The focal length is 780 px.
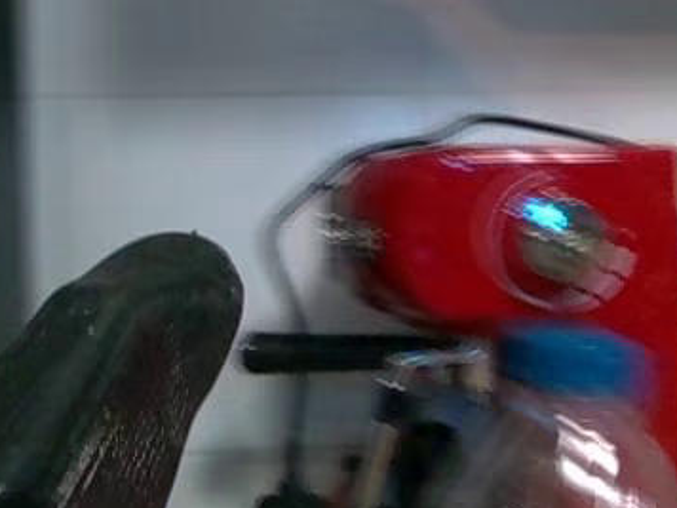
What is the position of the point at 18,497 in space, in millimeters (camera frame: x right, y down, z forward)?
(-23, 18, 60)

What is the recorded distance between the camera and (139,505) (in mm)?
78

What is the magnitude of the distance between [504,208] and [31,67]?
16.67 inches

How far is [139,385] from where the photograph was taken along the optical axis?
0.242 feet

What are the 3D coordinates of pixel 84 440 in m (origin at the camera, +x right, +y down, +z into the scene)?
(-0.020, 0.015, 0.065)

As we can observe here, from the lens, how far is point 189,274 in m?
0.088

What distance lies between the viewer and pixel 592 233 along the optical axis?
1.320 feet

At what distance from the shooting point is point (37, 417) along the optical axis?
6.4 centimetres

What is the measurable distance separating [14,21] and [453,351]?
1.441 feet

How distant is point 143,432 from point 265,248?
1.812ft

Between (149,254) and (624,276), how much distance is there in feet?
1.185

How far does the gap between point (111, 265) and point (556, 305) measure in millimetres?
351

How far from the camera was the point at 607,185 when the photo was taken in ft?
1.336

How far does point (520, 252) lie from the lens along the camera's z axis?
40.3 cm

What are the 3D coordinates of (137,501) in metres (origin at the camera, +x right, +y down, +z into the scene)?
(-0.019, 0.023, 0.077)

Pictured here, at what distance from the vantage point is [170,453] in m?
0.085

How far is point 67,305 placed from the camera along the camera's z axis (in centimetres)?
7.6
